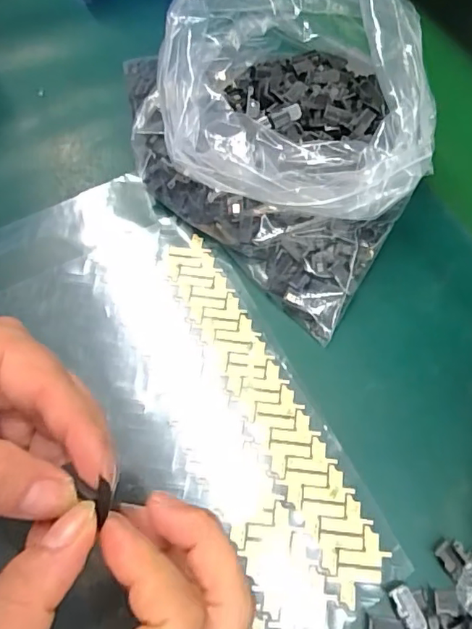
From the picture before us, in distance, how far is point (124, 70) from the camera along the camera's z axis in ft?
1.374

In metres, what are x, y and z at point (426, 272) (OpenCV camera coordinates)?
(0.129, -0.030, 0.347)

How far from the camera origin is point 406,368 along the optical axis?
32.9 cm

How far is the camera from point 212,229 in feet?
1.146

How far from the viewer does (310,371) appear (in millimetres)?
327

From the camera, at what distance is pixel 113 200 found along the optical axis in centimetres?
37.8

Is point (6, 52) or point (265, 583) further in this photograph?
point (6, 52)

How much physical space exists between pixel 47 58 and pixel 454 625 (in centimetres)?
46.9

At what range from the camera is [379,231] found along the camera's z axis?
13.37 inches

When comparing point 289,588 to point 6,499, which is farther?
point 289,588

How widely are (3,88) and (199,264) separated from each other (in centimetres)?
22.0

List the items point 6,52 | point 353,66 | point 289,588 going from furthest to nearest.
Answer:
point 6,52
point 353,66
point 289,588

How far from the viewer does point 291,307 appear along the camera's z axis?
1.108 ft

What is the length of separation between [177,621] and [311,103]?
0.299 m

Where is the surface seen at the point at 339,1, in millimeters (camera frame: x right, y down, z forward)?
(73, -223, 338)

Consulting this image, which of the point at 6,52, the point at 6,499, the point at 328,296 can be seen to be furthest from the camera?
the point at 6,52

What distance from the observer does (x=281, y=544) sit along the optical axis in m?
0.295

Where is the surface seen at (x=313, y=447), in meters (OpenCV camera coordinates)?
(0.045, 0.070, 0.311)

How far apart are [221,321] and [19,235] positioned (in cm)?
14.9

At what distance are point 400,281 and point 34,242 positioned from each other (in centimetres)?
24.5

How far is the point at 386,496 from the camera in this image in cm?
30.1

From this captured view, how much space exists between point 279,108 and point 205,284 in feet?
0.431
